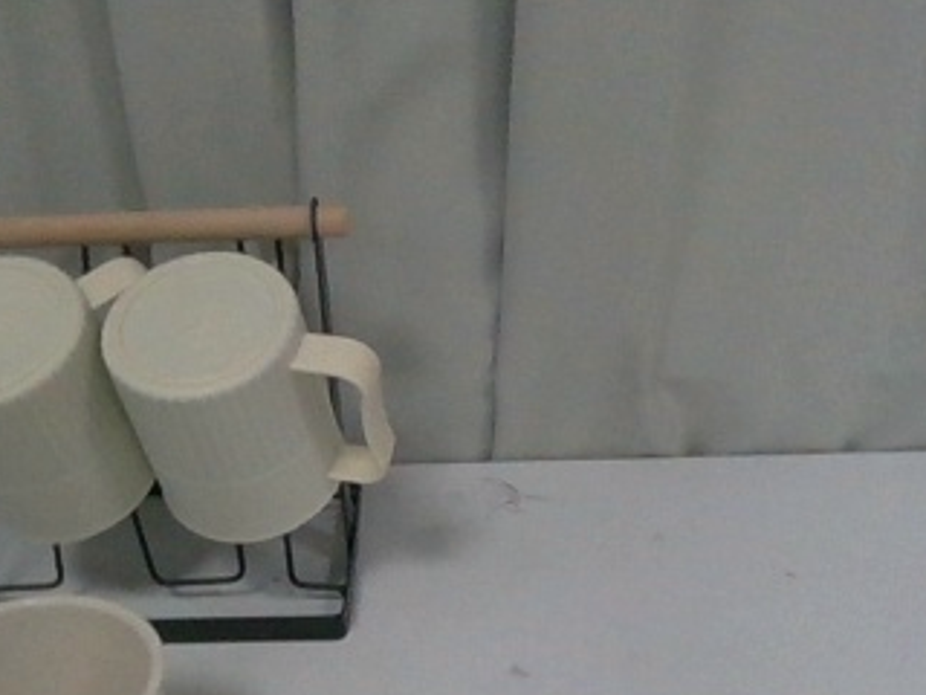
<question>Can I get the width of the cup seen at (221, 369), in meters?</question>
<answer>0.087 m, roughly.</answer>
